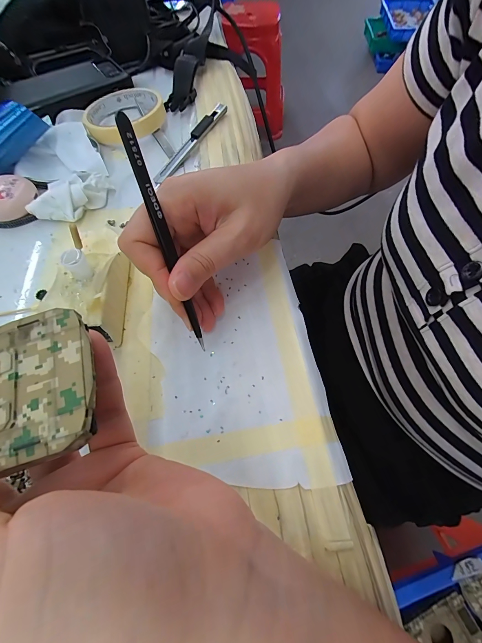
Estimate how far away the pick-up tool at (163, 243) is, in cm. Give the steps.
Opposite edges: (119, 110), (204, 350)
Real size across the view ~ 14.6 cm
Apparent size = sqrt((204 - 119)**2 + (350 - 110)**2) = 255 px
Focal length ~ 280 px
Distance = focal length * real size / apparent size = 280 * 14.6 / 255 = 16.0 cm
